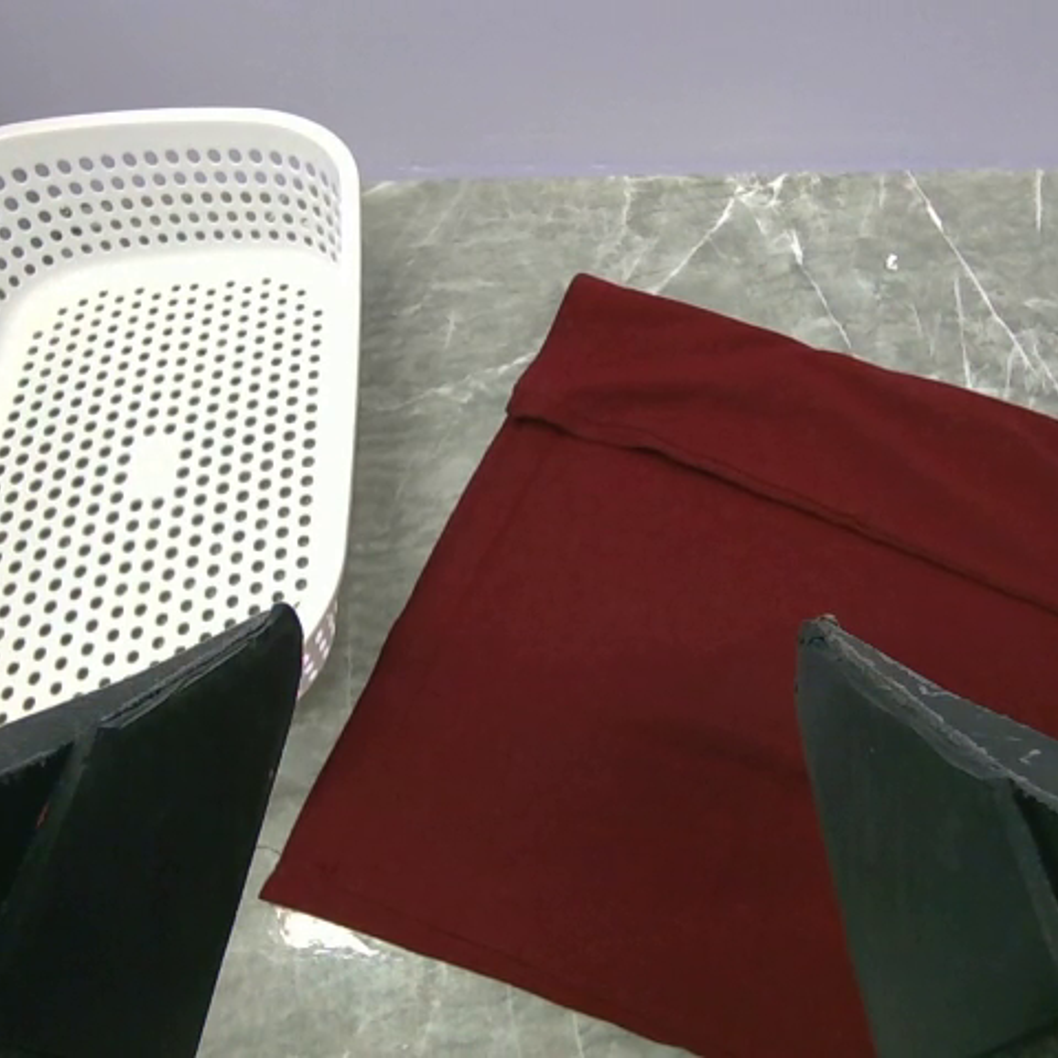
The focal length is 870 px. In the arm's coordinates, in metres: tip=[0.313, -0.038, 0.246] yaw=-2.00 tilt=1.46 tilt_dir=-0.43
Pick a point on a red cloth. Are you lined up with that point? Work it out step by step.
Red cloth: at (560, 805)
Where the gripper would land if lowered vertically: (552, 897)
Offset right in the picture ≈ 0.002 m
Offset up in the picture ≈ 0.036 m
Picture right, in the arm's axes = (cos(yaw), sin(yaw)) = (cos(-2.00), sin(-2.00)) = (-0.416, -0.909)
Picture up, in the arm's axes = (-sin(yaw), cos(yaw)) = (0.909, -0.416)
Move = offset right × picture right + offset up × picture up = 0.002 × (-0.416, -0.909) + 0.036 × (0.909, -0.416) = (0.032, -0.017) m
New position = tip + move = (0.313, -0.038) + (0.032, -0.017) = (0.345, -0.055) m
Distance to move = √(0.032² + (-0.017)²) = 0.036 m
Lined up (within 0.02 m)? 0.036 ≥ 0.02, so no
